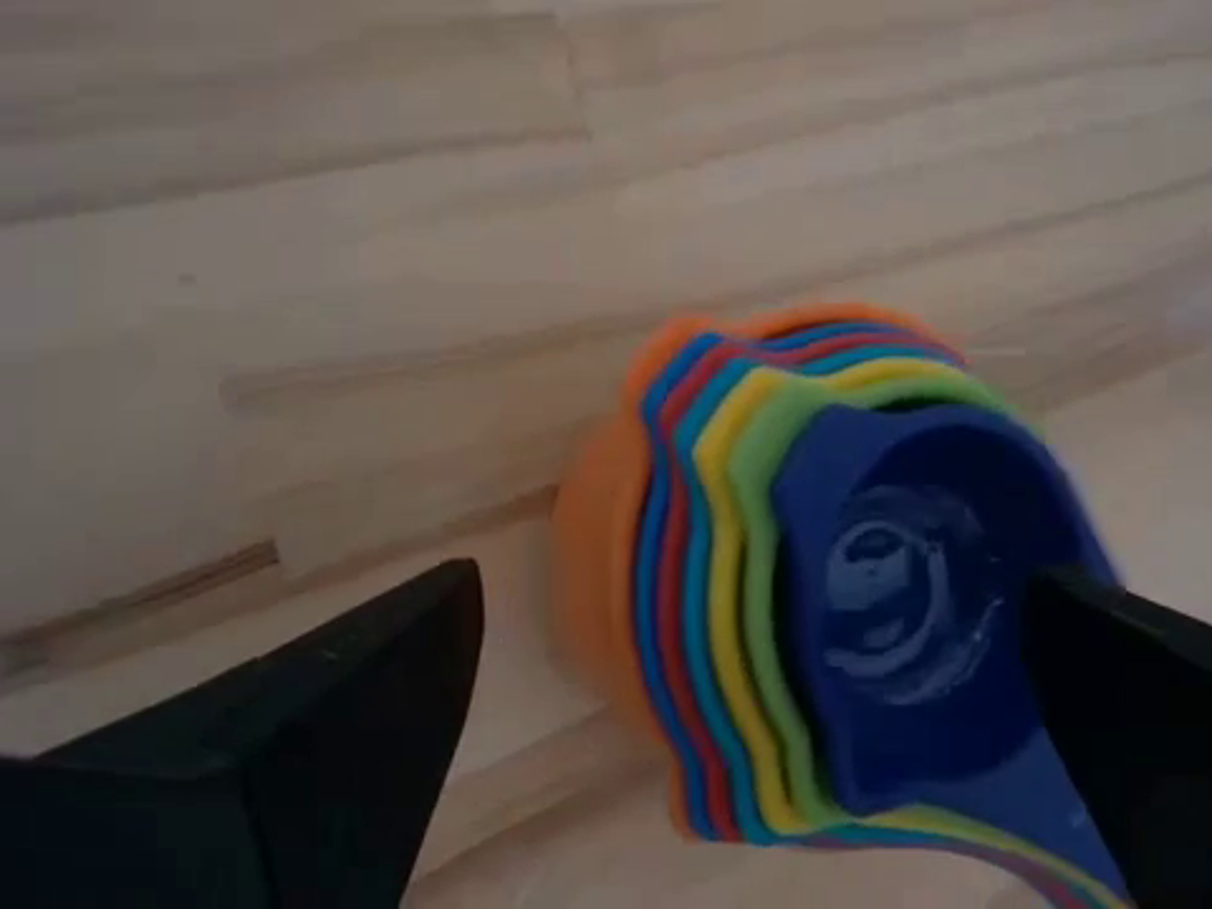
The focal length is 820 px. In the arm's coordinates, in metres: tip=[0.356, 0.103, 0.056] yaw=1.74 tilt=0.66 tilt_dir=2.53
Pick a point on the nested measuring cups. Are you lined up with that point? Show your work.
Nested measuring cups: at (847, 607)
Spot straight below the gripper: (762, 605)
Gap right in the picture ~ 0.017 m
Gap up in the picture ~ -0.001 m
Picture right, in the arm's axes = (cos(yaw), sin(yaw)) = (cos(1.74), sin(1.74)) = (-0.168, 0.986)
Picture up, in the arm's axes = (-sin(yaw), cos(yaw)) = (-0.986, -0.168)
Move = gap right * picture right + gap up * picture up = 0.017 * (-0.168, 0.986) + (-0.001) * (-0.986, -0.168) = (-0.002, 0.017) m
New position = tip + move = (0.356, 0.103) + (-0.002, 0.017) = (0.354, 0.120) m
Distance to move = sqrt((-0.002)**2 + 0.017**2) = 0.017 m
Lined up (within 0.02 m)? 0.017 < 0.02, so yes
